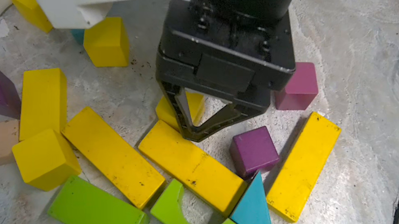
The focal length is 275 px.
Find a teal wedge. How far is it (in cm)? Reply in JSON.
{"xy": [255, 218], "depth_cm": 19.7}
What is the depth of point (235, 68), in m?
0.134
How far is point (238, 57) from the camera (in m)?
0.128
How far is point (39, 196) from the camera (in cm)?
21.6
